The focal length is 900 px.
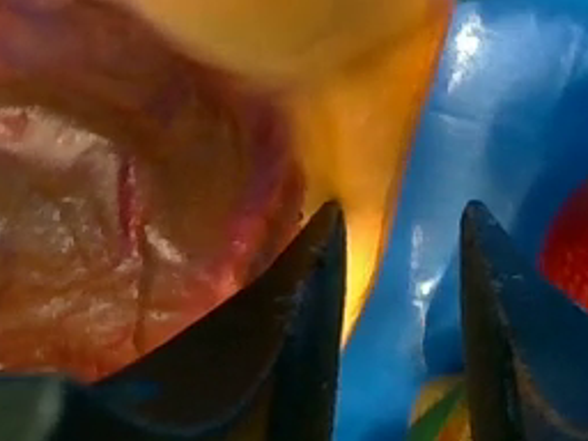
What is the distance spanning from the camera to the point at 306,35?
0.458ft

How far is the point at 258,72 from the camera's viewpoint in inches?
5.65

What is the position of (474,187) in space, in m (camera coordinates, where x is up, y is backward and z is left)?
(0.008, -0.195, -0.039)

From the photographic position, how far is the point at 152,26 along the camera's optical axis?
0.143 m

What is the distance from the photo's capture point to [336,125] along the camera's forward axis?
149 mm

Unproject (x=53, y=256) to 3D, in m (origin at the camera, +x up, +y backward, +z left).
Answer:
(-0.005, -0.157, 0.040)

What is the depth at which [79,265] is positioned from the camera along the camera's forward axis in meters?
0.157

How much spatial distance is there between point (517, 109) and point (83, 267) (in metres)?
0.090

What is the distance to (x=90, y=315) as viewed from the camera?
0.522 feet

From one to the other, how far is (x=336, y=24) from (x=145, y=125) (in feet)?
0.118

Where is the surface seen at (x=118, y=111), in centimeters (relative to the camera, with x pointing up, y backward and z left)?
(1.8, -15.0, 2.9)

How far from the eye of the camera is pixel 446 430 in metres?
0.207

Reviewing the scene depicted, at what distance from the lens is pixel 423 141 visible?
19.0 cm

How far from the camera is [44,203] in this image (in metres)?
0.154

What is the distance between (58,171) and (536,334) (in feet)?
0.298

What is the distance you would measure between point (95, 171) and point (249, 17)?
0.037 m
